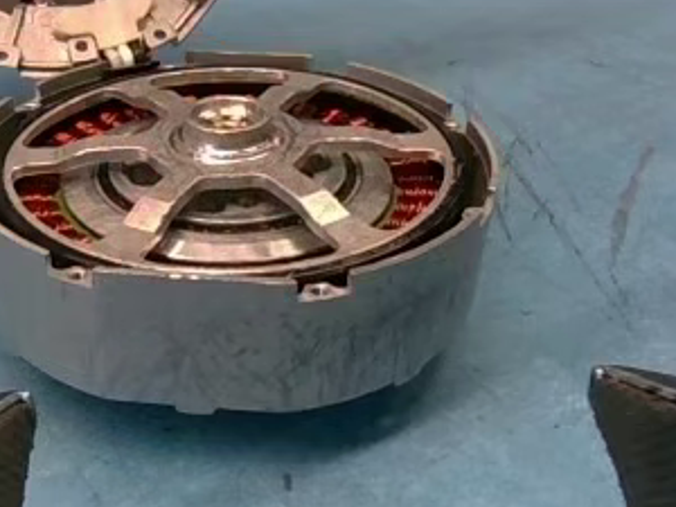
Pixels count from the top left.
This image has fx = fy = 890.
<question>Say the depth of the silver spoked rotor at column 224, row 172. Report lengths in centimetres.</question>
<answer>15.3 centimetres</answer>
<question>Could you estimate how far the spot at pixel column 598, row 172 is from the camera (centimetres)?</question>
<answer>23.2 centimetres</answer>
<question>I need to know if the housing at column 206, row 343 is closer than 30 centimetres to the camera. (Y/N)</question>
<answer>Y</answer>
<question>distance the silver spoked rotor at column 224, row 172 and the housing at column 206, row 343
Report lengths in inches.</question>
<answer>1.3 inches</answer>
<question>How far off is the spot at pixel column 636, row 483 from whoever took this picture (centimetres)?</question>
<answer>10.3 centimetres</answer>
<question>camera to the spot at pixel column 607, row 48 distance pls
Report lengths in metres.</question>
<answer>0.305 metres</answer>
